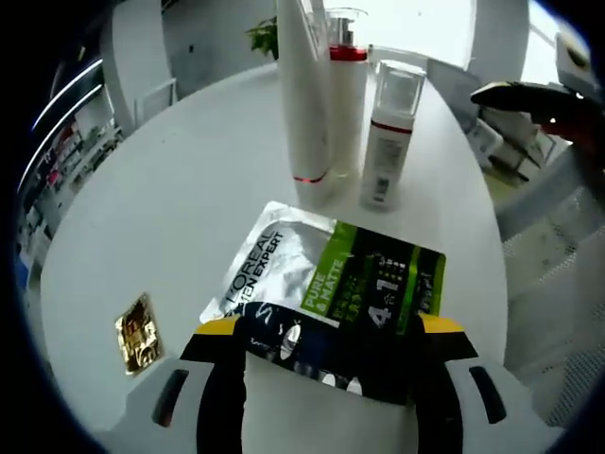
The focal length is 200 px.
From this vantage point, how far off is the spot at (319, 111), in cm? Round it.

Roughly 11 cm.

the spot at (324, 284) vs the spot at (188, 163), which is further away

The spot at (188, 163).

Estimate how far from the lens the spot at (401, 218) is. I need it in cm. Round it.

Roughly 17 cm.

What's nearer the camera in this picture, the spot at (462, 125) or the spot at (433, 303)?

The spot at (433, 303).

